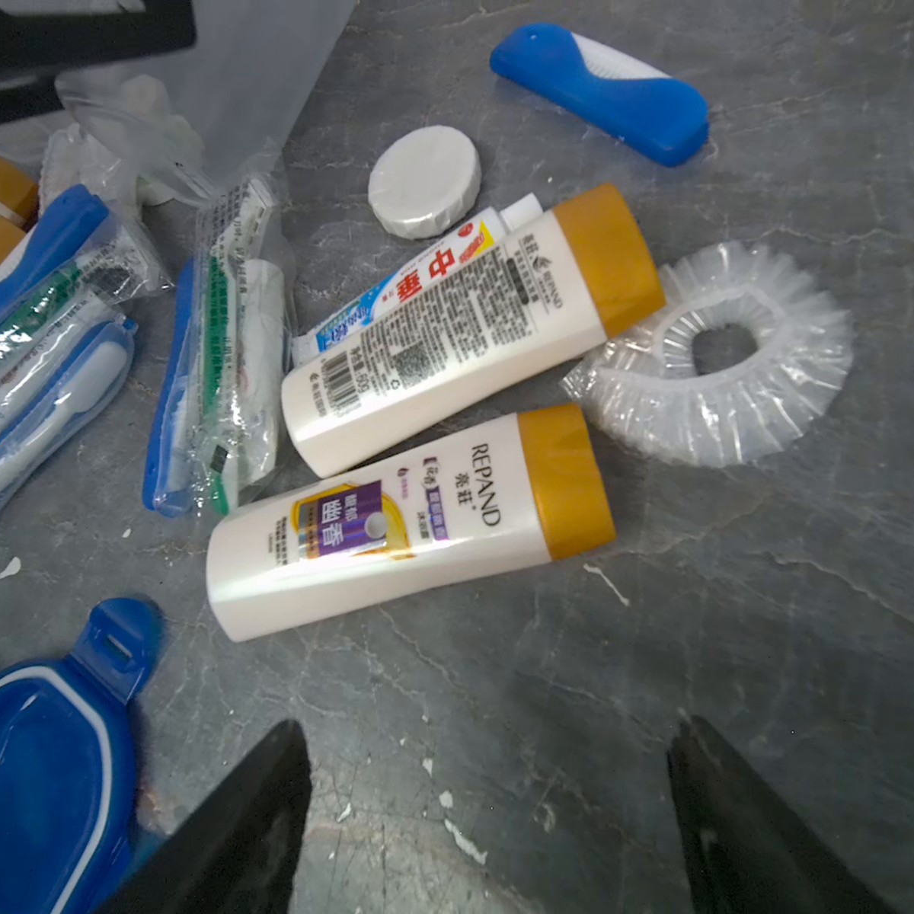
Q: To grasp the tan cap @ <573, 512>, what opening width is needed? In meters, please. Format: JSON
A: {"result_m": 0.018}
